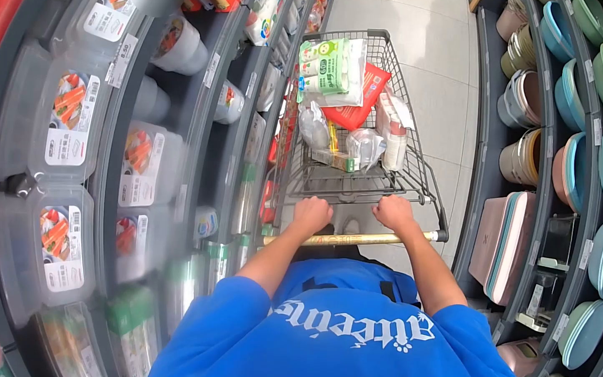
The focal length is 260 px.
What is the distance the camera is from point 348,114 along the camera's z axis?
3.345 ft

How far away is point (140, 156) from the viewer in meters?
0.46

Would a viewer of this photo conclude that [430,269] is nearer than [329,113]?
Yes

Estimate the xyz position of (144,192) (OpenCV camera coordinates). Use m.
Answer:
(-0.348, 0.002, 0.493)

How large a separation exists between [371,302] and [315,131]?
2.522ft

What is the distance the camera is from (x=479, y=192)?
1.32 m

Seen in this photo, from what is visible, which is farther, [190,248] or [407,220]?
[190,248]

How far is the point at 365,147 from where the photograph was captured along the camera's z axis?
3.155 feet

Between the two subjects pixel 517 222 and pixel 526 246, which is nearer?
pixel 526 246

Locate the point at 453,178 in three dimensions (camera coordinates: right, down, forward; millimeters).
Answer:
(1006, -82, 1495)

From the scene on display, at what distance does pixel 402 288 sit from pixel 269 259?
37.1cm

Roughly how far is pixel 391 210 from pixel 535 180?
1.01m

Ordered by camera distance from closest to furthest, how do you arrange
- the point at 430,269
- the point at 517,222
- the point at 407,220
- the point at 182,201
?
the point at 430,269
the point at 407,220
the point at 182,201
the point at 517,222

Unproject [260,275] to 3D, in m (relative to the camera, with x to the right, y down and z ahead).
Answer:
(-0.076, 0.157, 0.445)

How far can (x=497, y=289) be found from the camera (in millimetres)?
905

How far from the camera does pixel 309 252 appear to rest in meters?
1.14

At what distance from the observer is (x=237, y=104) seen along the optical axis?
88.4cm

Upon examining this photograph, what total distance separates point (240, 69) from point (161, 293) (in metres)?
0.85

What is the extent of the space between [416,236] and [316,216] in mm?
258

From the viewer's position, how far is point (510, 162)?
3.732 ft

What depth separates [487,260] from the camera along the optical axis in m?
1.12

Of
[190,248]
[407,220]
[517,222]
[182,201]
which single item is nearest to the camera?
[407,220]

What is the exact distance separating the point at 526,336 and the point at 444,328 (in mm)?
1175
